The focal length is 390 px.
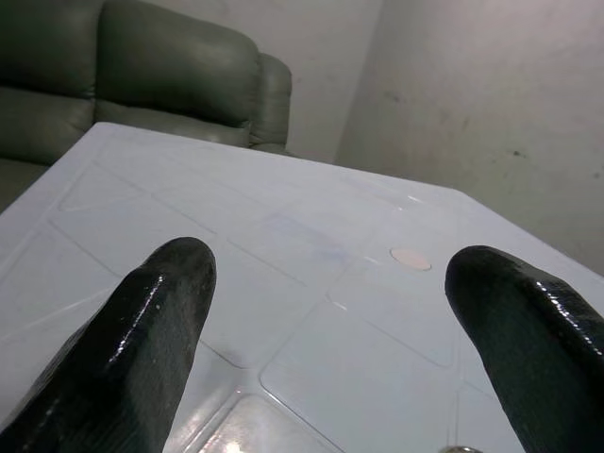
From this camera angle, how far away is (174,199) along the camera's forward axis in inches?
16.65

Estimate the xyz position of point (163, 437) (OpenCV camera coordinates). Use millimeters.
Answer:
(-28, 41, 73)

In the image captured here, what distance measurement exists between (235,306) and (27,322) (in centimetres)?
12.2

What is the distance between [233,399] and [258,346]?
0.149 ft

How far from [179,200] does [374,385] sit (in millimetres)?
291

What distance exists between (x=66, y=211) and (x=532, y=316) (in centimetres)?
36.9

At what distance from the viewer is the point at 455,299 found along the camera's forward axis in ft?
0.330

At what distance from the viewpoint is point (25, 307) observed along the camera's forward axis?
0.220 m

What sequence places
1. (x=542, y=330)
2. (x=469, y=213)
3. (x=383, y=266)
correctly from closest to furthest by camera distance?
(x=542, y=330)
(x=383, y=266)
(x=469, y=213)

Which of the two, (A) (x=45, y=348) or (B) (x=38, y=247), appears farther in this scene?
(B) (x=38, y=247)

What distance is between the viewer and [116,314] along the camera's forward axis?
0.212ft

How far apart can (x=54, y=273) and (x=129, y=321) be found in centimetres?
23.9

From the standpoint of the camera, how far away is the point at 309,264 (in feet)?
1.191

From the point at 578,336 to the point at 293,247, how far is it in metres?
0.333

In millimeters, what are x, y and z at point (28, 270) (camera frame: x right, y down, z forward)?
(-184, 31, 250)

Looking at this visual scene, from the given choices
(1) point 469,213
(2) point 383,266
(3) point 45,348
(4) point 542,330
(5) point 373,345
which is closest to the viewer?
(4) point 542,330

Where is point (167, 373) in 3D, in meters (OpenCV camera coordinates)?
(-0.026, 0.028, 0.072)

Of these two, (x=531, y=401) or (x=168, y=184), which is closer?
(x=531, y=401)

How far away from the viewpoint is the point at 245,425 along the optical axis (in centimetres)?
18.7

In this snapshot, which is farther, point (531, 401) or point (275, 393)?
point (275, 393)

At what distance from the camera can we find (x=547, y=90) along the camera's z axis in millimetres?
951

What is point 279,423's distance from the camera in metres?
0.193

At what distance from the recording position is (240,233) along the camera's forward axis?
38.7cm
